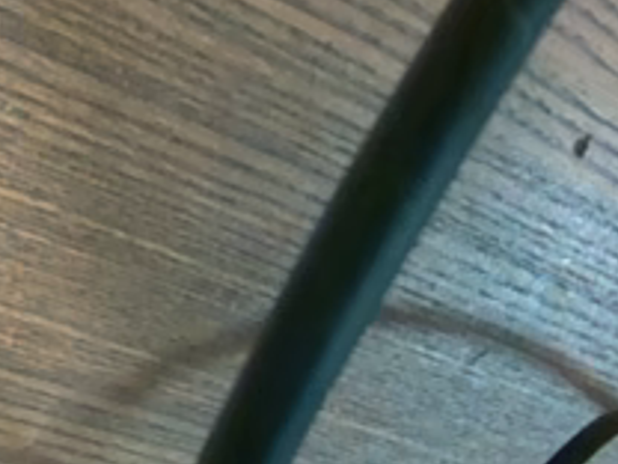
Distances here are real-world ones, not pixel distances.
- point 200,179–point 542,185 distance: 5.2 cm
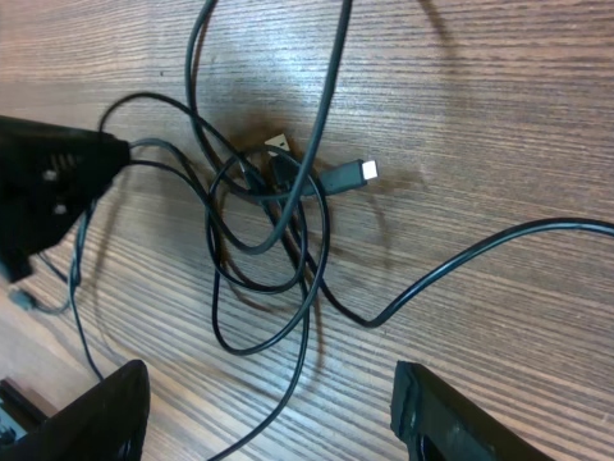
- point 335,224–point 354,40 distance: 9.2 cm
